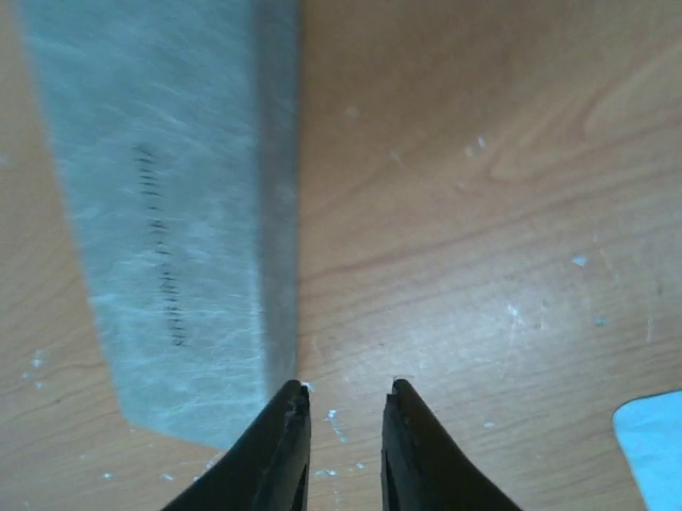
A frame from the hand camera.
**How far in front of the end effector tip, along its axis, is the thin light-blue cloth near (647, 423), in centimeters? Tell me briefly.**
Close to 3.2 cm.

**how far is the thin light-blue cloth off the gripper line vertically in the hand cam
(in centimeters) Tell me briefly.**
About 4.6 cm down.

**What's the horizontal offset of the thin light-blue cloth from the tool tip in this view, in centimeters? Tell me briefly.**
That's 10.5 cm right.

